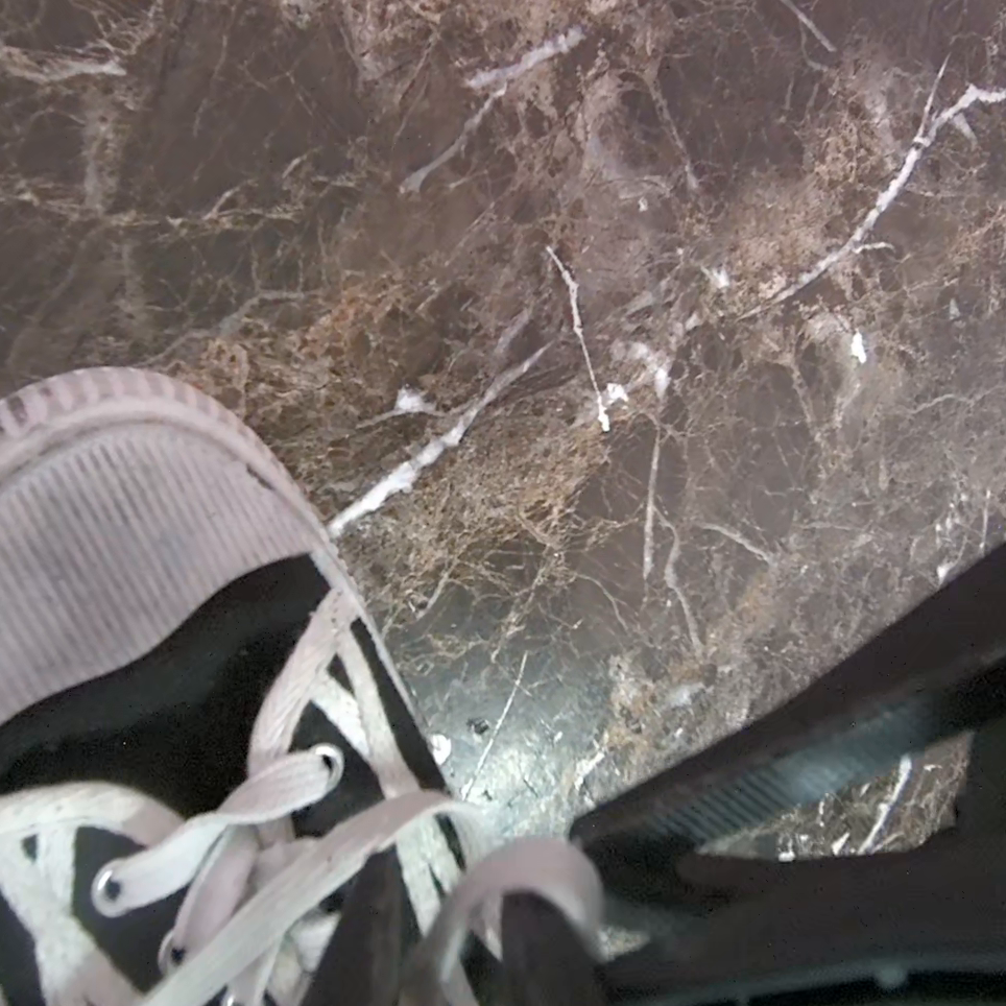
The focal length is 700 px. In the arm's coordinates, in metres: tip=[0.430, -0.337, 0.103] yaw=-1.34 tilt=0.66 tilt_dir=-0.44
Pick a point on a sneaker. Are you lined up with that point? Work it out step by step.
Sneaker: at (143, 742)
Where the gripper would land, going straight down: (439, 898)
Gap right in the image ≈ -0.034 m
Gap up in the image ≈ 0.010 m
Image right, in the arm's axes = (cos(yaw), sin(yaw)) = (cos(-1.34), sin(-1.34)) = (0.229, -0.973)
Image up, in the arm's axes = (-sin(yaw), cos(yaw)) = (0.973, 0.229)
Move = gap right × image right + gap up × image up = -0.034 × (0.229, -0.973) + 0.010 × (0.973, 0.229) = (0.002, 0.035) m
Target = tip + move = (0.430, -0.337) + (0.002, 0.035) = (0.432, -0.302) m
Distance to move = √(0.002² + 0.035²) = 0.035 m
Lined up (within 0.02 m)? 0.035 ≥ 0.02, so no
